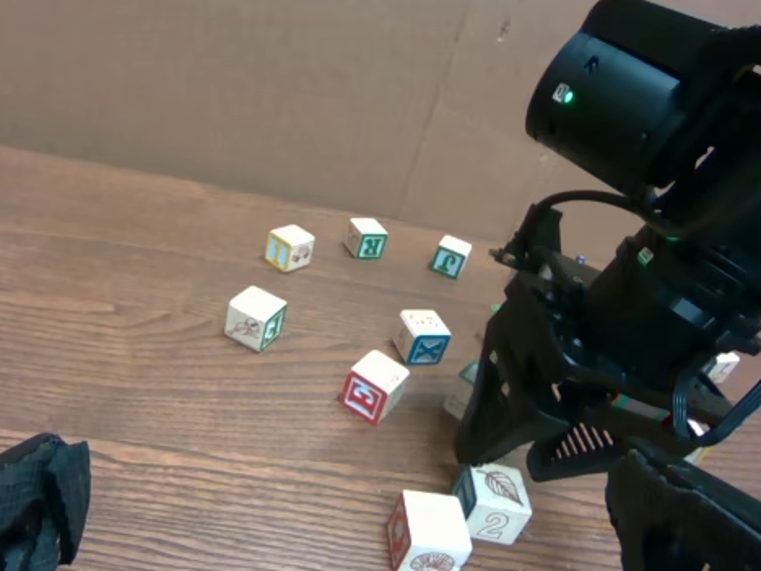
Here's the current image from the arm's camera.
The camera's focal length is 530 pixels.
If the arm is centered on the green-lettered cube at x=366, y=236 and needs to be centered on the pale wooden cube at x=488, y=488, does it move left or right in the camera view?
Answer:
right
If they were matching objects, which would take up more pixels in this wrist-camera shot, the pale wooden cube at x=488, y=488 or the yellow-faced cube at x=290, y=239?
Answer:
the pale wooden cube
If the wrist camera were rolled a full turn about its viewing axis before the shot, which side of the yellow-faced cube at x=290, y=239 would the block at x=428, y=536 appear on, left or right?
Answer:
right
A curtain is lowered over the photo from its top edge. Which of the pale wooden cube at x=488, y=488 or the yellow-faced cube at x=290, y=239 gets covered first?
Answer:
the yellow-faced cube
